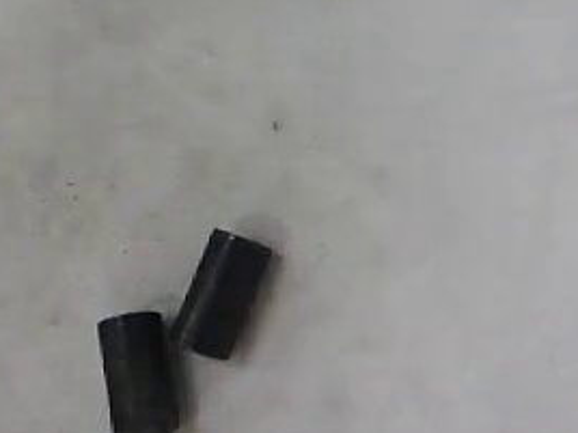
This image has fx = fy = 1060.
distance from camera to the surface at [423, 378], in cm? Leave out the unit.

28.7

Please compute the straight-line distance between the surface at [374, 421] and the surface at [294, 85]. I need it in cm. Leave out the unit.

10.0

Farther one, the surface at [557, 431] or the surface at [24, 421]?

surface at [24, 421]

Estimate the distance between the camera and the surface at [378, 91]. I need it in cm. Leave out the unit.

30.3

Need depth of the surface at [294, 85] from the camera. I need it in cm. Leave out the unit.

31.2

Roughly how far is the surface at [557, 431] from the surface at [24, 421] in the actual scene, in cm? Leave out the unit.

15.5

